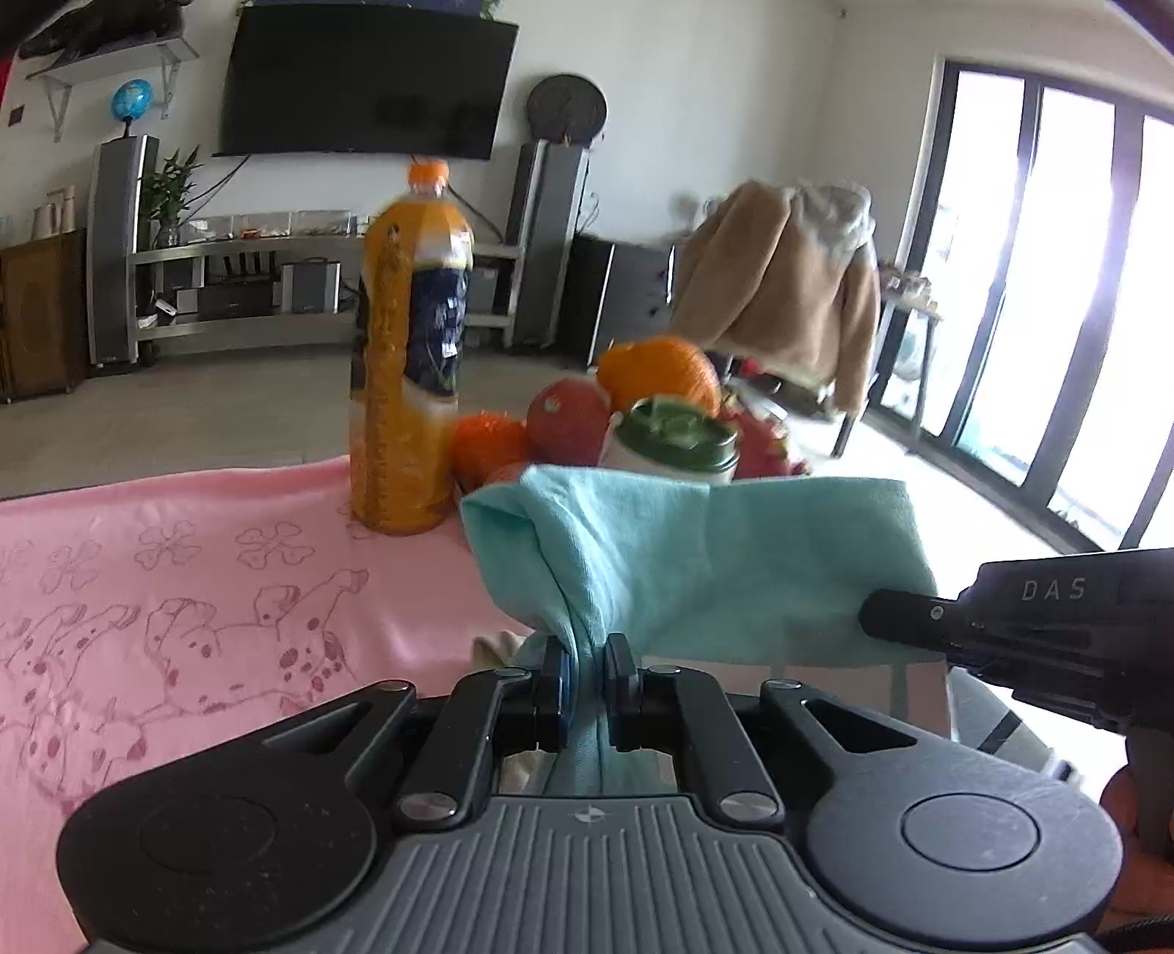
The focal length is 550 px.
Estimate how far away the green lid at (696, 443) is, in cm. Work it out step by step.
Actual size ≈ 8.1 cm
Endpoints: (627, 412), (736, 462)
Apparent size = √((736 - 627)² + (462 - 412)²) = 120 px
Distance = focal length × actual size / apparent size = 550 × 8.1 / 120 = 37.1 cm
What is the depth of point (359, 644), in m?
0.330
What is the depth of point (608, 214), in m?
2.310
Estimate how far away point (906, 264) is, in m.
2.272
